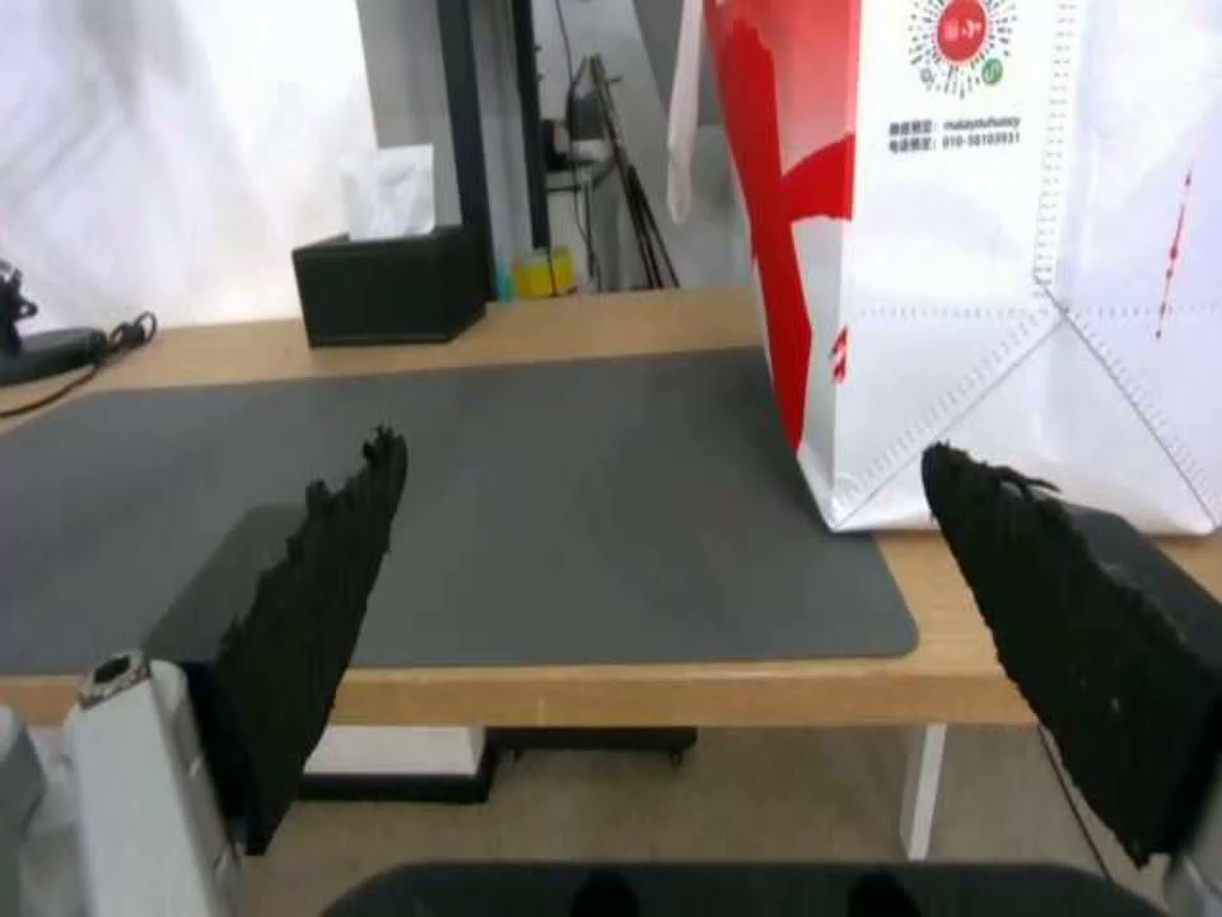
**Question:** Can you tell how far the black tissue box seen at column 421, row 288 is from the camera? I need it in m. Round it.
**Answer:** approx. 0.75 m

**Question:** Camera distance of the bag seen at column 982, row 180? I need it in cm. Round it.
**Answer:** approx. 30 cm

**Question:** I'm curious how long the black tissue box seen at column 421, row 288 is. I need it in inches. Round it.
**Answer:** approx. 9 in

